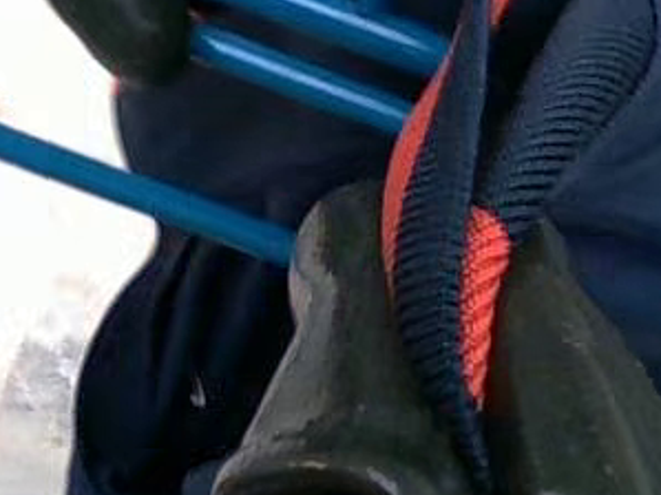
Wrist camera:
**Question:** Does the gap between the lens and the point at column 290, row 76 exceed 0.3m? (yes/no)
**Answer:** no

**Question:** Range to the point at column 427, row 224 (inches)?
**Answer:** 2.6in

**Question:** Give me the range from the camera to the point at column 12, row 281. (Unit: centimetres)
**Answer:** 87.1cm

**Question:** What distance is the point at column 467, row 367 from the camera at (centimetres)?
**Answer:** 6.3cm

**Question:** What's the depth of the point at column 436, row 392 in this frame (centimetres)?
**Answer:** 6.2cm

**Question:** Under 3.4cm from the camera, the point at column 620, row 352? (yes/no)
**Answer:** no

